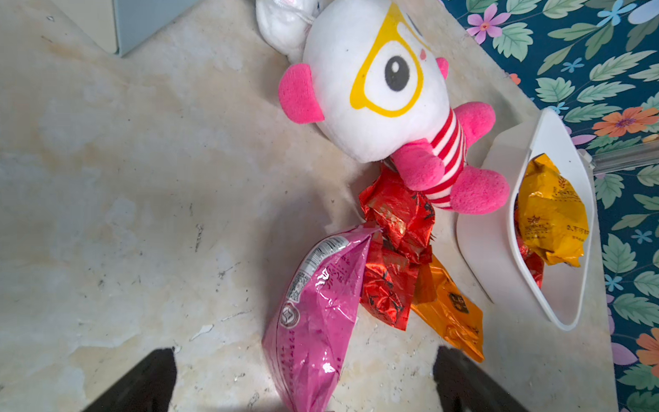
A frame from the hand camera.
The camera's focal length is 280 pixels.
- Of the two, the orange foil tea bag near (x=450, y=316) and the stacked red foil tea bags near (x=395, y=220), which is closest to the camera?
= stacked red foil tea bags
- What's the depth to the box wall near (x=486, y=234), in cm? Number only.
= 29.7
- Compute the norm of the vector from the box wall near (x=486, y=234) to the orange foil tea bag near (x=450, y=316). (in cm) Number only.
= 8.8
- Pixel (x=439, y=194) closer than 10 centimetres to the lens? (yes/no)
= no
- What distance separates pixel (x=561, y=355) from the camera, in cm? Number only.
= 44.2
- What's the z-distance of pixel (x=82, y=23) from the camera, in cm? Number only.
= 14.7
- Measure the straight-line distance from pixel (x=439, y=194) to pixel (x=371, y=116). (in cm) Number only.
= 10.6
